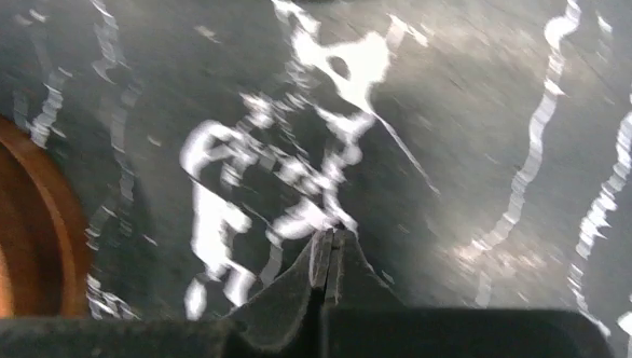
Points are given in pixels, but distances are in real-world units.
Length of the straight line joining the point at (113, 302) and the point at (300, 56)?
4.2 inches
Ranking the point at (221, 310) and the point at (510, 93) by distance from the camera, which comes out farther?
The point at (221, 310)
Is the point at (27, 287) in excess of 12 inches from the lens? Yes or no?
No
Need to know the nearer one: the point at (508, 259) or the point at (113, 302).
The point at (508, 259)
